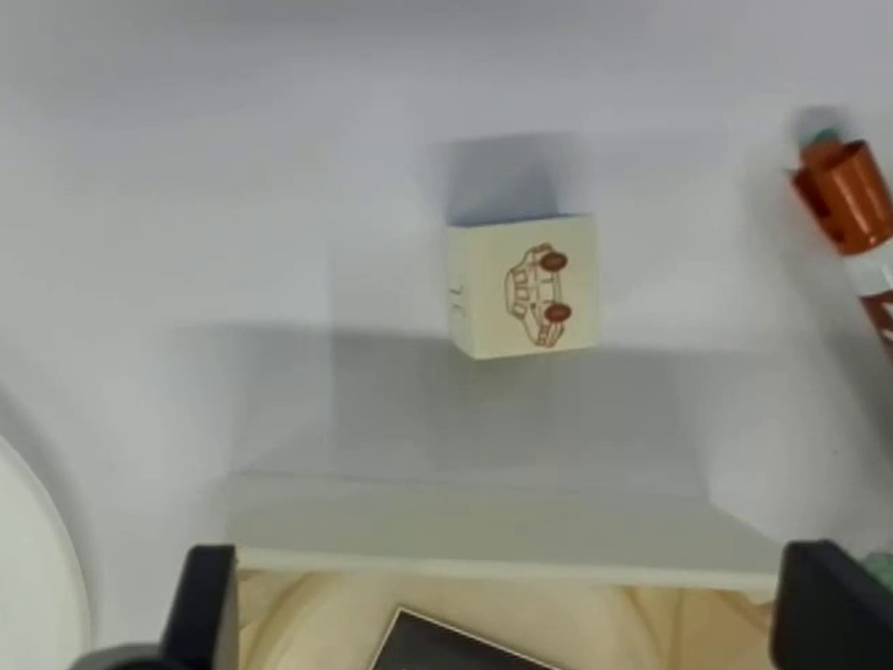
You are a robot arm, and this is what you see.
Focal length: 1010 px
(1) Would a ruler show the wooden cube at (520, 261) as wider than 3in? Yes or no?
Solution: No.
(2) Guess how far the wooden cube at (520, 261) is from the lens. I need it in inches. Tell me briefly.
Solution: Roughly 9.2in from the viewpoint.
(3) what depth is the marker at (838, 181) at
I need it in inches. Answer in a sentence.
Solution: I'd say 9.4in.
